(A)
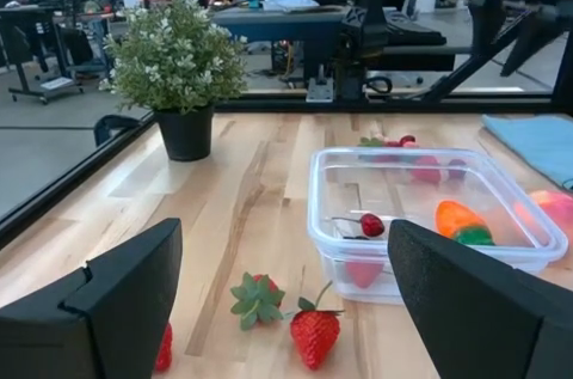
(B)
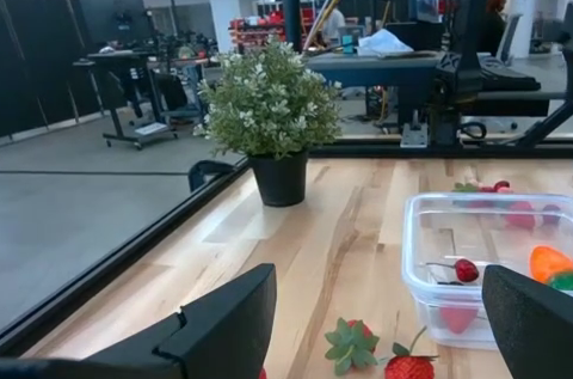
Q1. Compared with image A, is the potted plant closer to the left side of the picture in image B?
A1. no

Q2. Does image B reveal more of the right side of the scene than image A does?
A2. no

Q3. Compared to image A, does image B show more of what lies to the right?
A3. no

